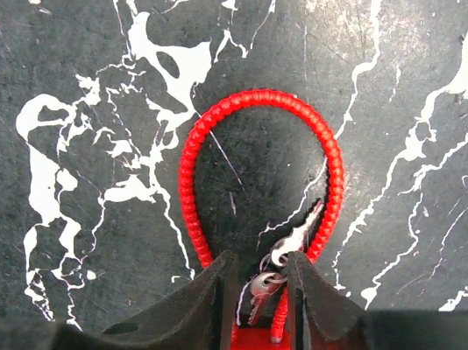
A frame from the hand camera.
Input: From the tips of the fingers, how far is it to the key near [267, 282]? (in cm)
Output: Approximately 2.0 cm.
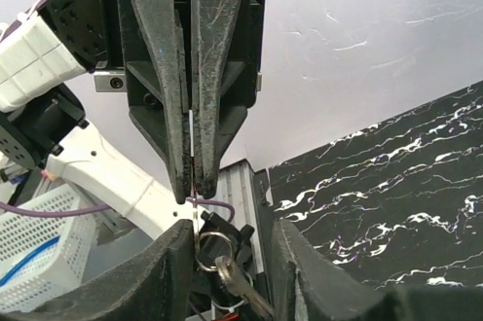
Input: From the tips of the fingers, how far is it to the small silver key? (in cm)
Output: Approximately 41.0 cm.
